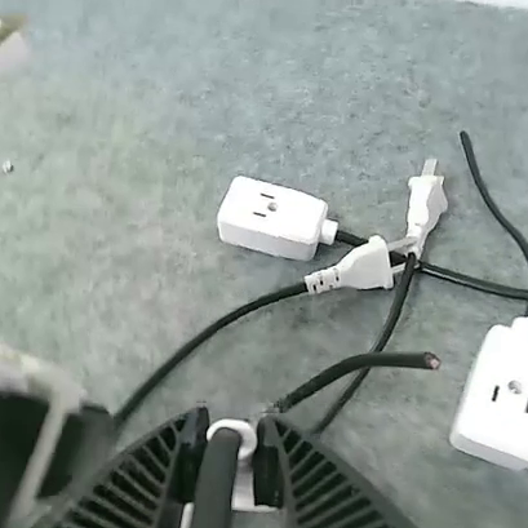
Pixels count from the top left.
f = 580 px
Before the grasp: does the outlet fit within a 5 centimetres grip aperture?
yes

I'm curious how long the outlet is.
5.1 centimetres

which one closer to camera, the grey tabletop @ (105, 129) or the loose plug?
the loose plug

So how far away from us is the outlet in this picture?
27.5 centimetres

